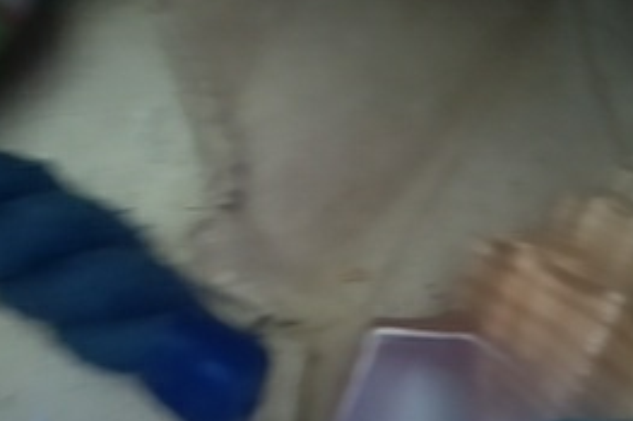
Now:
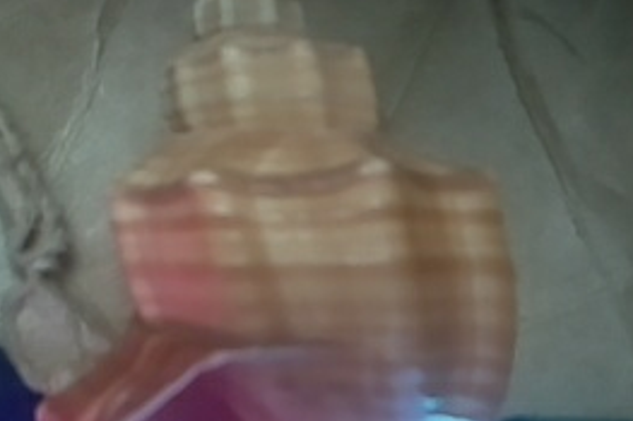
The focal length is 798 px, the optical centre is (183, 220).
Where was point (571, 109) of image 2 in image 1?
[630, 100]
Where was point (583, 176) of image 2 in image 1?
out of view
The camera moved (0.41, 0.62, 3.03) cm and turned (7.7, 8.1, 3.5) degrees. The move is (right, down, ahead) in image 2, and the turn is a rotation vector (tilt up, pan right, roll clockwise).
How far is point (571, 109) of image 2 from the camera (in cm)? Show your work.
Match in image 1: (630, 100)
Lens distortion: too large to triangulate
Depth by eye: about 7.3 cm
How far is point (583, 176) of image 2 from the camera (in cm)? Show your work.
Match in image 1: out of view, so can't triangulate
Depth by eye: about 7.3 cm
